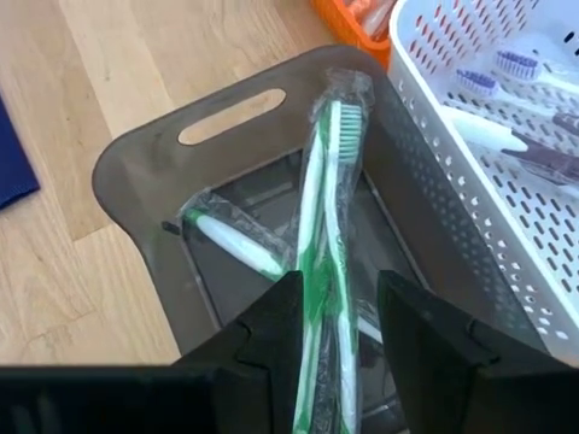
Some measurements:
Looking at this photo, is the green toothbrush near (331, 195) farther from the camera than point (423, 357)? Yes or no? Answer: Yes
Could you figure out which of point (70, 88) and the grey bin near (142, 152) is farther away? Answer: point (70, 88)
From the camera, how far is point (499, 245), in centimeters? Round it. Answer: 15
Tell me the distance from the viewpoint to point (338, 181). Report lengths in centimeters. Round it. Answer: 20
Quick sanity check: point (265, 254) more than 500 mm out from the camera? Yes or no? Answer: No
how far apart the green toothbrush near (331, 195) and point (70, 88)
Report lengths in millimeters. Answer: 209
